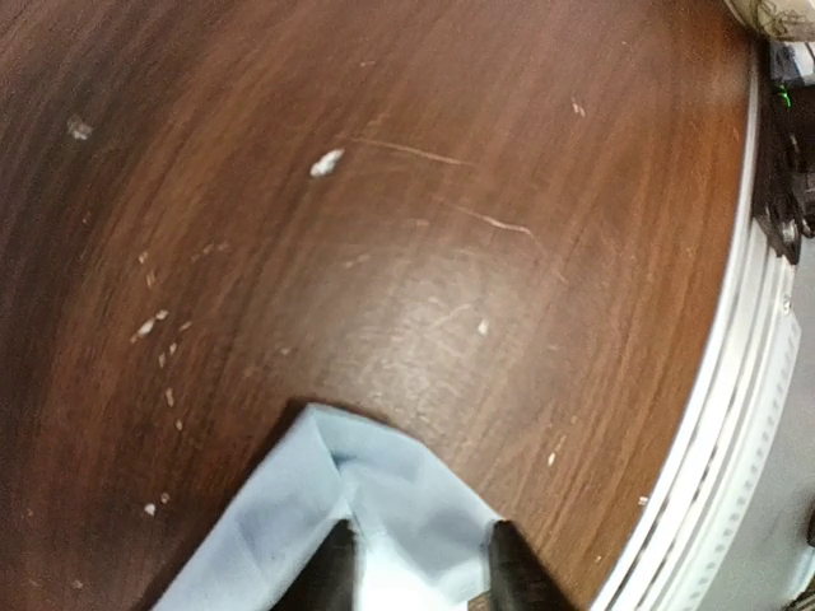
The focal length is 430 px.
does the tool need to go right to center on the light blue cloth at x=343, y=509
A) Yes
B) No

B

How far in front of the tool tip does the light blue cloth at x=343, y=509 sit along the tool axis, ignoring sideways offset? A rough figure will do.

13mm.

